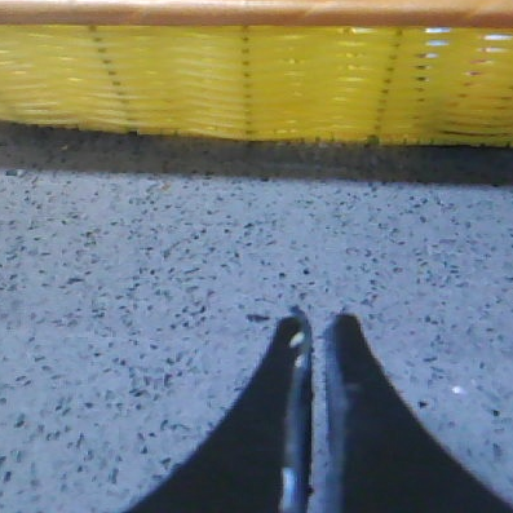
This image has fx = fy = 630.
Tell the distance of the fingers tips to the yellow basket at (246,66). It's 0.111m.
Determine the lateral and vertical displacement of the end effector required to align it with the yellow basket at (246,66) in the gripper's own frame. It's 0.019m to the left and 0.037m up.
